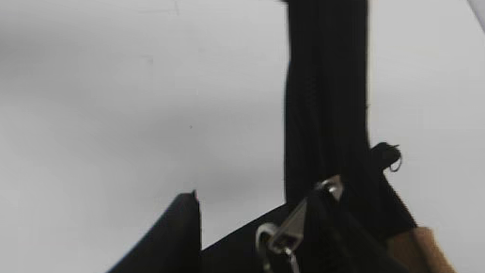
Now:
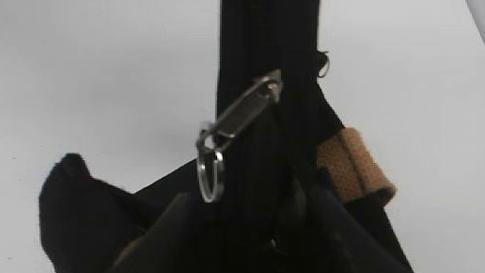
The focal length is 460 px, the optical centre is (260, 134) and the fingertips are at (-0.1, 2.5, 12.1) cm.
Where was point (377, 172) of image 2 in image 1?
out of view
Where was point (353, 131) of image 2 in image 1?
[427, 230]
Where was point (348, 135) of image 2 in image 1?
[421, 234]
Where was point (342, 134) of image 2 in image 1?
[415, 233]
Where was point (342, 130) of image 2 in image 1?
[415, 229]
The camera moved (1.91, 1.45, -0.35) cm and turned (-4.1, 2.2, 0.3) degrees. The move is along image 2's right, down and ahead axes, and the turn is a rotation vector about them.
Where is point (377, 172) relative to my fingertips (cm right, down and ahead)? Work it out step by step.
Match in image 1: out of view, so can't triangulate
Estimated depth ≈ 18.5 cm
Right of the camera = (x - centre x) * depth / focal length = (377 - 260) * 18.5 / 460 = 4.7 cm
Down from the camera = (y - centre y) * depth / focal length = (172 - 134) * 18.5 / 460 = 1.5 cm
Offset = (right, down, depth) - fingertips = (4.7, 1.5, 18.5) - (-0.1, 2.5, 12.1) = (4.8, -1.0, 6.4) cm
Would the fingertips close on that exact spot? no
